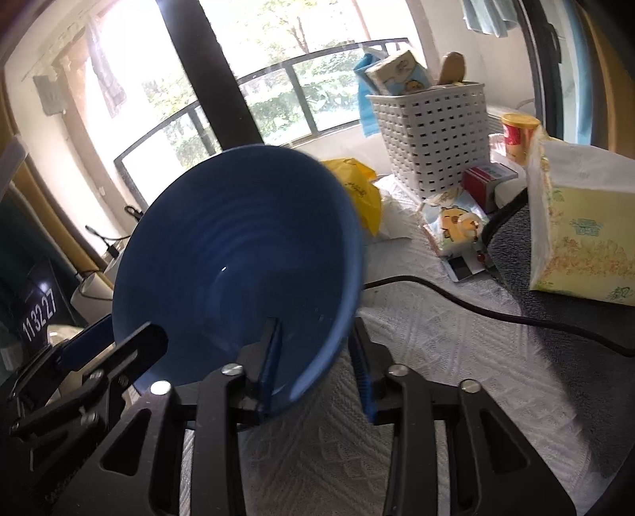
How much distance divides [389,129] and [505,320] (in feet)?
0.651

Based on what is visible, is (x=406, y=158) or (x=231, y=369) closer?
(x=231, y=369)

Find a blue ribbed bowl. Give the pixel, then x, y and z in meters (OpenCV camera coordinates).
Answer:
(237, 246), at (-0.058, -0.010, 0.182)

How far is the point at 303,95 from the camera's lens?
147.2cm

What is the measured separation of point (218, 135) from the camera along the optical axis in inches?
12.65

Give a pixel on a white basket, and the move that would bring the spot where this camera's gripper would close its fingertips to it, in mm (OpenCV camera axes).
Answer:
[432, 134], offset (99, -142, 40)

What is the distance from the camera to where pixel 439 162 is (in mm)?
185

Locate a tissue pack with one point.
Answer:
(579, 230)

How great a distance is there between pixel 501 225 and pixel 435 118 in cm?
10.4

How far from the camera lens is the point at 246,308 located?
17.2 cm

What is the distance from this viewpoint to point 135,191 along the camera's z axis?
5.108ft

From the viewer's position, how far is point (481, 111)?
0.508 feet

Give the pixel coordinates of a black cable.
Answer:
(478,310)

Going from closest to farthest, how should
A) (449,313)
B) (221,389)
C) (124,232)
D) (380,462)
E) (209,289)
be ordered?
(221,389)
(380,462)
(449,313)
(209,289)
(124,232)

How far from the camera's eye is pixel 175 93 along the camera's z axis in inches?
48.55

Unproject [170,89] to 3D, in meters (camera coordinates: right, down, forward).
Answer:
(-1.027, -1.213, 1.207)

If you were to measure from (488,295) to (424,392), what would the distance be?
4.31 inches

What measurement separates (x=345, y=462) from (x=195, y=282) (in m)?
0.162

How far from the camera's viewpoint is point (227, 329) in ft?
0.549

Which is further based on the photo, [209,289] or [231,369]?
[209,289]

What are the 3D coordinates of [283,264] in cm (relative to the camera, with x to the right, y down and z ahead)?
(-2.1, 0.4, 17.0)
